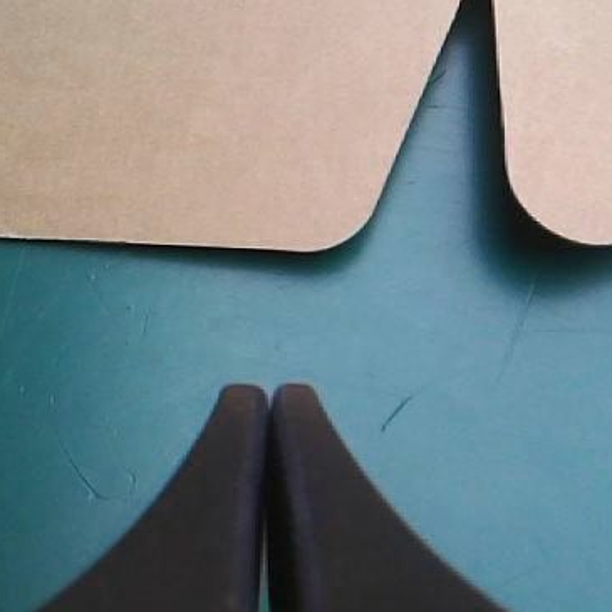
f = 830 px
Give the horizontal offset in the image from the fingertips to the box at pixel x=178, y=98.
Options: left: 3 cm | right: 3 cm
left: 3 cm
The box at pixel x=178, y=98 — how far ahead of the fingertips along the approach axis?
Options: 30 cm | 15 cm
15 cm
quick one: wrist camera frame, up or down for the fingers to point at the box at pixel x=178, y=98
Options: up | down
up
